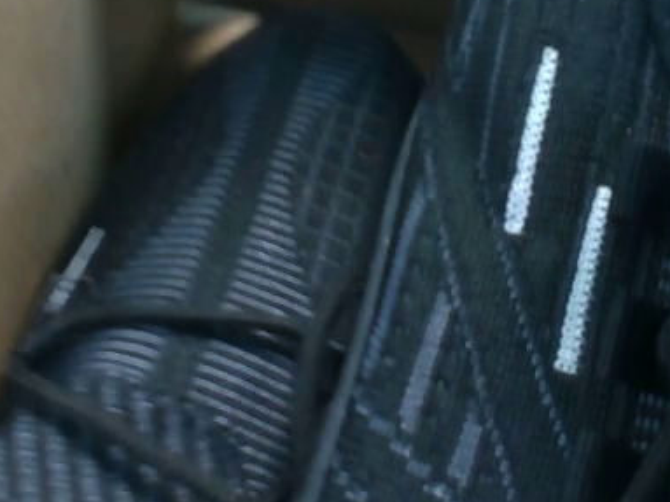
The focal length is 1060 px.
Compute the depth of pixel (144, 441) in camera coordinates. 7.1 in
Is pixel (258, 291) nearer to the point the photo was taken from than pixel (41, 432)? No
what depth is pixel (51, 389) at 7.4 in
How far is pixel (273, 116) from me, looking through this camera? 9.6 in
